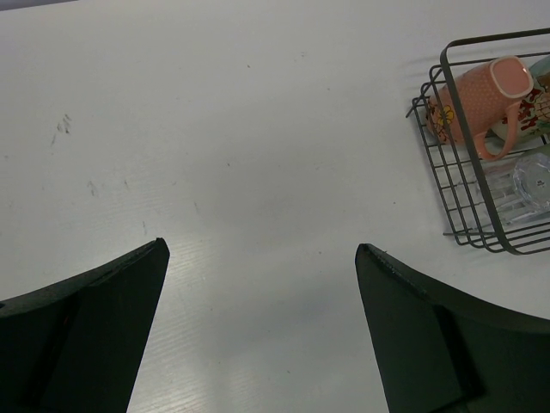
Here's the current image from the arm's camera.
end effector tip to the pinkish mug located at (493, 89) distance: 358 mm
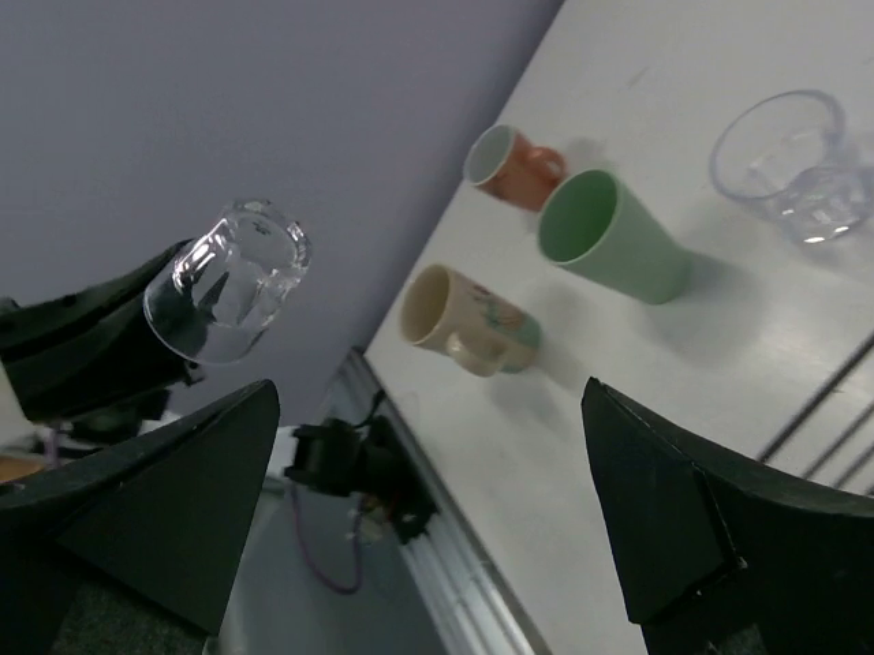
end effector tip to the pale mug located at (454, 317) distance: 383 mm
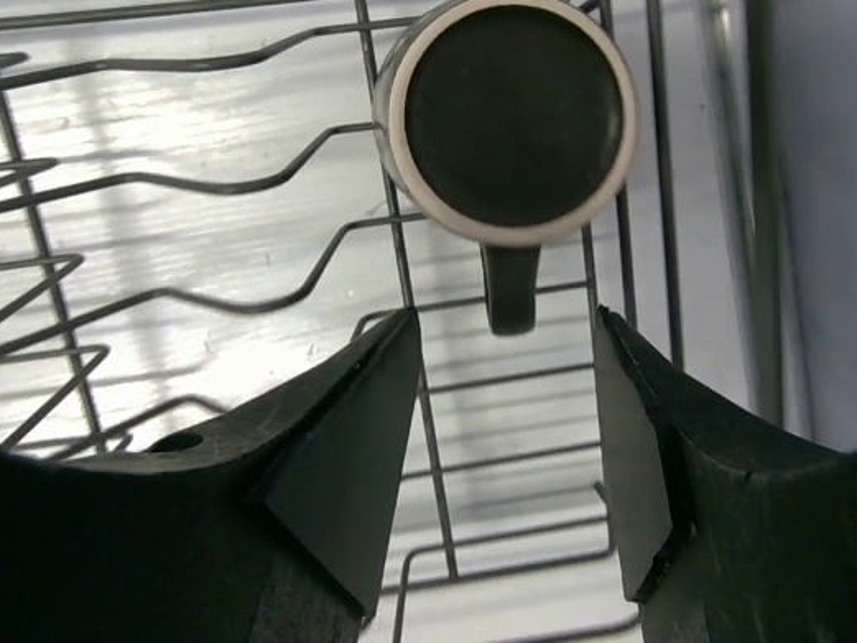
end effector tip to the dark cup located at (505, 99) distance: 52 mm
